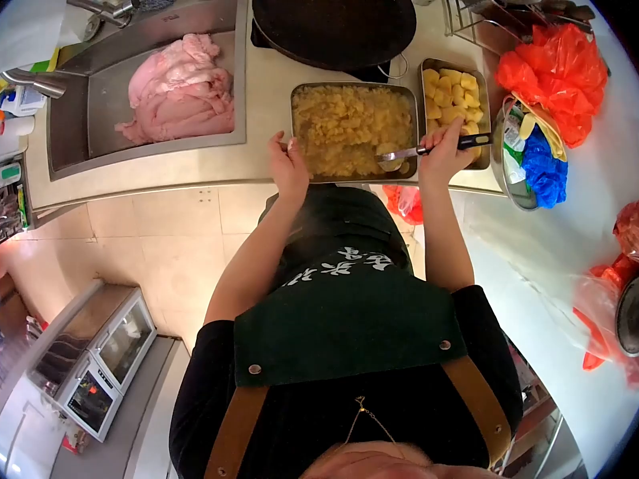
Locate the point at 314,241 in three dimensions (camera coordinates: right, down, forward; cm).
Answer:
(-1.0, 0.3, 44.8)

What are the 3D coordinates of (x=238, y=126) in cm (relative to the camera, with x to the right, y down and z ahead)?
(-16.2, -23.4, 44.5)

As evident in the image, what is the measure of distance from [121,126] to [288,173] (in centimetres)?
61.7

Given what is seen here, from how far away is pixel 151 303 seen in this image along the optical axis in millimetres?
1447

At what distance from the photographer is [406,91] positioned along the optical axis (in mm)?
423

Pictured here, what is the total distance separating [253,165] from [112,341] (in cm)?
168.0

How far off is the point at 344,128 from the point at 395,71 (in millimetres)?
192

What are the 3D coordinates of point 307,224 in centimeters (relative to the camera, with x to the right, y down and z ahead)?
(-2.5, -3.1, 50.1)

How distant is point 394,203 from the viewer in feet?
3.700

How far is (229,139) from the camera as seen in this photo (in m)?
0.452

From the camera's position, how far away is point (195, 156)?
45.4 cm

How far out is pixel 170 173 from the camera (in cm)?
45.5

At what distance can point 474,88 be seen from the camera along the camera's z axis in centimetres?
41.8

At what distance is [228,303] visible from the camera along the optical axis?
0.307m

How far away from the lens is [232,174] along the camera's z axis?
0.483 meters
